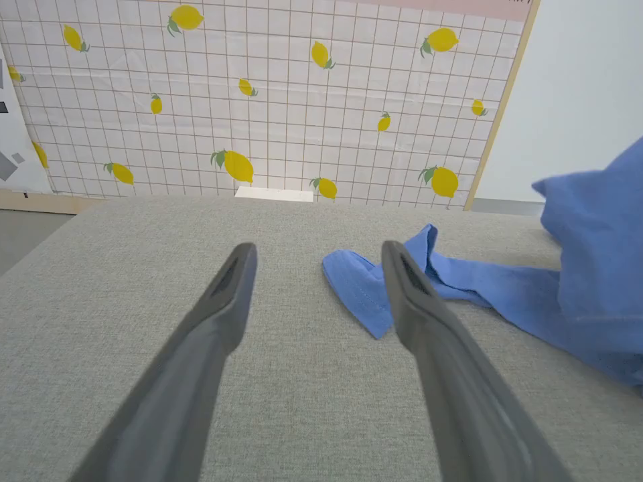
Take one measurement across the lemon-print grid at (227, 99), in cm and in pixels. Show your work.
True size ≈ 126.1 cm
Endpoints: (18, 92), (496, 108)
Size in pixels = √((496 - 18)² + (108 - 92)²) = 478 px
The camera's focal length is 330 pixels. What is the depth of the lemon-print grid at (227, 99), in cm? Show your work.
Depth = focal length · true size / size in pixels = 330 · 126.1 / 478 = 87.1 cm
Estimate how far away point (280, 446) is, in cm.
18.1
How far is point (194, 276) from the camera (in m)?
0.301
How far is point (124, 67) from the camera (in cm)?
82.5
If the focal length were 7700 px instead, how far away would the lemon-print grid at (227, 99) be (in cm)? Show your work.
Depth = focal length · true size / size in pixels = 7700 · 126.1 / 478 = 2031.3 cm
